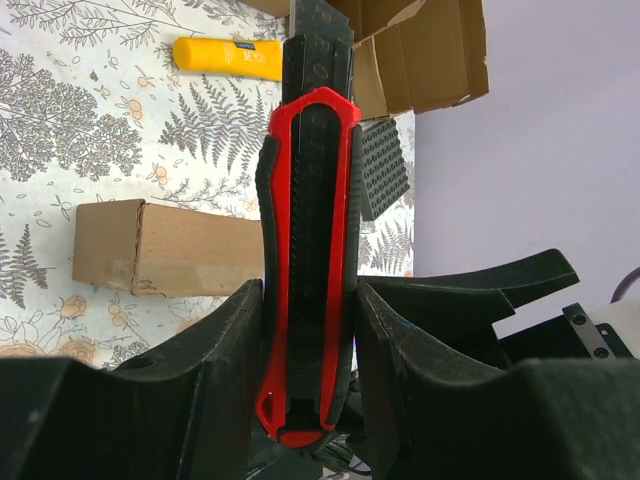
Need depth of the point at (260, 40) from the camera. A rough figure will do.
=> about 433 millimeters
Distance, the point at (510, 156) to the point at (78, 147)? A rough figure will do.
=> about 665 millimeters
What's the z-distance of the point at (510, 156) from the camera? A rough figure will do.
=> about 691 millimeters
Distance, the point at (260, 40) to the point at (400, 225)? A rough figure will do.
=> about 405 millimeters
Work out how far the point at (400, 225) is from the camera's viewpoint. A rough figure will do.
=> about 715 millimeters
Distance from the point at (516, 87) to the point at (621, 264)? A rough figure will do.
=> about 339 millimeters
